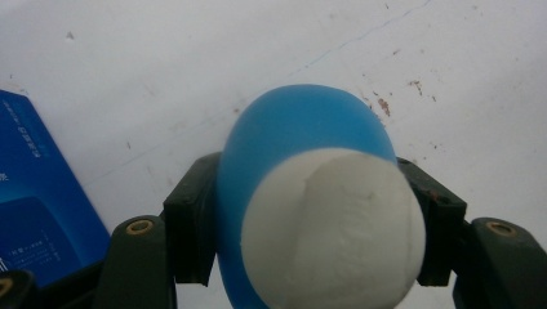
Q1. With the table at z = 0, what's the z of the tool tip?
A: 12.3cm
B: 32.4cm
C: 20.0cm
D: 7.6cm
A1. A

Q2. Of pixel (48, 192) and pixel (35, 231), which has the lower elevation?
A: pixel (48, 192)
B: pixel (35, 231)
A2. A

